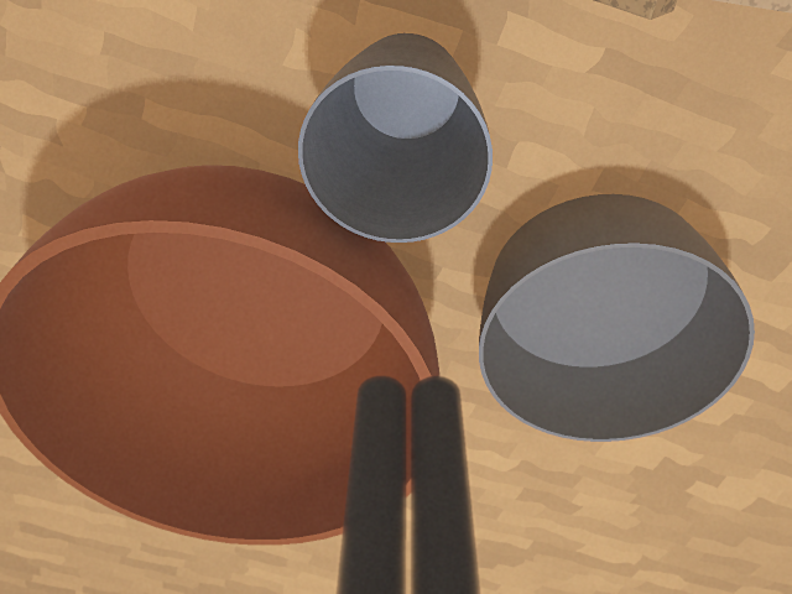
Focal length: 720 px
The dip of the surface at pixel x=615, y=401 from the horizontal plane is 83°.
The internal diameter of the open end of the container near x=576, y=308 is 10.8 cm.
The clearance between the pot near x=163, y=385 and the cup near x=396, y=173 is 0.5 cm.
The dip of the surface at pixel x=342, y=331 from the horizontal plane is 0°.
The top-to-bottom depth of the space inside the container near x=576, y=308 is 4.3 cm.
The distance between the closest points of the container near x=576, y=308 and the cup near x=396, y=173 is 4.3 cm.
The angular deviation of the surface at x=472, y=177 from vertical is 7°.
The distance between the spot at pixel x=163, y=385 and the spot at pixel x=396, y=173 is 18.1 cm.
